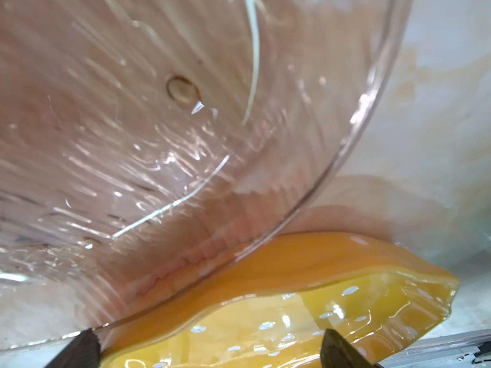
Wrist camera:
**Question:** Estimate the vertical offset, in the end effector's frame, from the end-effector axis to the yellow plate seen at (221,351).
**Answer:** 6.5 cm down

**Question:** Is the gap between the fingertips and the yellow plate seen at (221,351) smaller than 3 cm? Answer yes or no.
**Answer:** no

